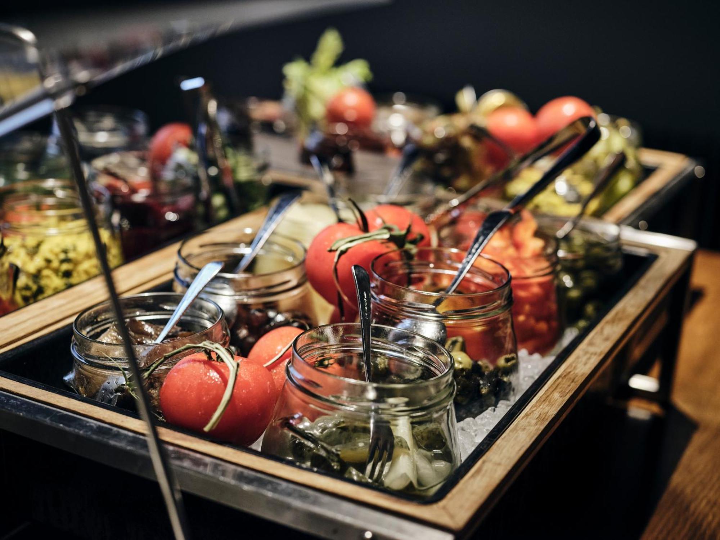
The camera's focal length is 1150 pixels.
Give the depth of the tomato on the vine @ column 357, row 250 relative to the camera.
(a) 17.7 inches
(b) 29.9 inches
(b) 29.9 inches
Is the long-handled spoon @ column 494, row 226 less than 70 inches from the camera?
(a) Yes
(b) No
(a) Yes
Pixel column 521, row 276 closer than the red tomato @ column 207, row 391?
(a) No
(b) Yes
(a) No
